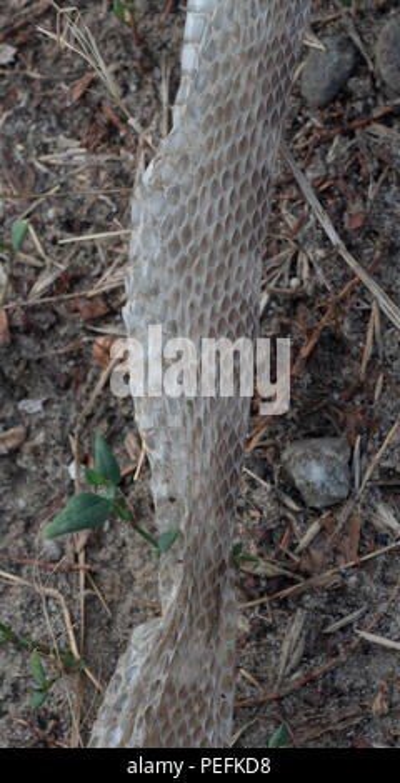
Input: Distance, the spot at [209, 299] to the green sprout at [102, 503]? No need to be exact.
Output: around 7cm
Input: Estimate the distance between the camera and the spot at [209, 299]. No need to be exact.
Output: around 40cm
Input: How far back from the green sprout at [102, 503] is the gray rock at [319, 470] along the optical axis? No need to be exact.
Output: around 8cm
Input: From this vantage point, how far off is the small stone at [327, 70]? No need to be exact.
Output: around 53cm
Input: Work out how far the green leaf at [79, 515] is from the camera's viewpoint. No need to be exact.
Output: around 39cm
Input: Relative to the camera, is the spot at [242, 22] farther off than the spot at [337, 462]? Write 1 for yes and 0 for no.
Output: 0
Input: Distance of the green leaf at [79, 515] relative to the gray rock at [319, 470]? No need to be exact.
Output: around 12cm
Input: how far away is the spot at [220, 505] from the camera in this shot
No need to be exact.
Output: around 41cm
